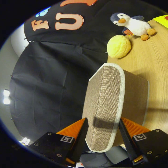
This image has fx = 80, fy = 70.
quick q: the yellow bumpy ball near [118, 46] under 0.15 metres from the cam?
no

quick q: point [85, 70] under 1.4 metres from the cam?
yes

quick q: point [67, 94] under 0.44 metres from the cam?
no

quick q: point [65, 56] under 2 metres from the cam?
yes

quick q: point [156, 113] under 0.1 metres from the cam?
no

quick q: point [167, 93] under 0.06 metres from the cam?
no

